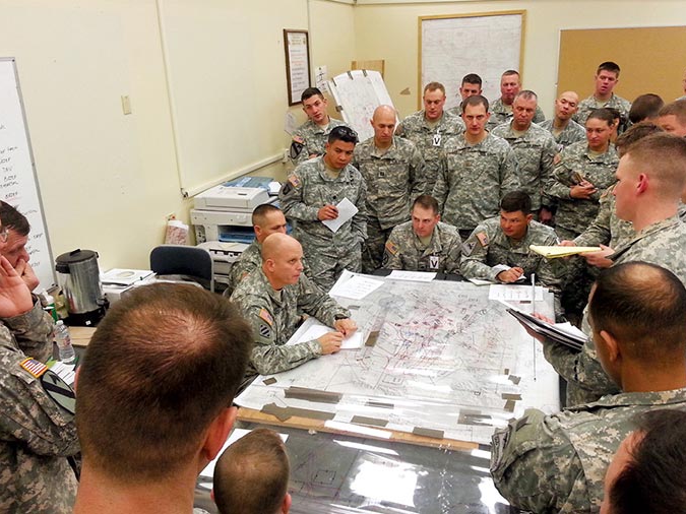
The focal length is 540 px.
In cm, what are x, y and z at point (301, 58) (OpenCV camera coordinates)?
(-44, -211, 575)

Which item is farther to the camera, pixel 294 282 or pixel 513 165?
pixel 513 165

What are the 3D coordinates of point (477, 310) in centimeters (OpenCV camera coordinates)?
(66, 26, 266)

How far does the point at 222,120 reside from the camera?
14.7 ft

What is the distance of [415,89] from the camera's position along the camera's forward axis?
23.7 ft

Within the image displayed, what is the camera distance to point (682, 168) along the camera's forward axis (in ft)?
6.07

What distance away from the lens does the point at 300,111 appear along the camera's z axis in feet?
19.1

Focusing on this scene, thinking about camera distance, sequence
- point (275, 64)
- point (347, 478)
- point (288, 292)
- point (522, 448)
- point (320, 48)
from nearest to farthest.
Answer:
1. point (522, 448)
2. point (347, 478)
3. point (288, 292)
4. point (275, 64)
5. point (320, 48)

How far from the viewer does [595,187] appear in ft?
12.4

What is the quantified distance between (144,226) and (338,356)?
6.72 ft

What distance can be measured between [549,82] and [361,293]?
5.04 m

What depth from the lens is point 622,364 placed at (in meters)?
1.25

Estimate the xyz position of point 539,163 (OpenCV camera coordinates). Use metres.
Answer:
(1.60, -0.77, 4.39)

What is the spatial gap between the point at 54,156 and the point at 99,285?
28.8 inches

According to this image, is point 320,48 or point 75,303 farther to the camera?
point 320,48

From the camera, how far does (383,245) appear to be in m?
4.42

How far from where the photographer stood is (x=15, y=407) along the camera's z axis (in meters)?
1.20

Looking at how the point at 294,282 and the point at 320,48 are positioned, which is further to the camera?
the point at 320,48

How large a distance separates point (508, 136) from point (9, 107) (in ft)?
11.7

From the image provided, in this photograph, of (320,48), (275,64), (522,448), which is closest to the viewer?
(522,448)

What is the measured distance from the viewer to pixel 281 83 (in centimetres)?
538

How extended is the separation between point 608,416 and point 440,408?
2.41 feet

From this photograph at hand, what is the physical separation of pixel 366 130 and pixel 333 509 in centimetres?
532
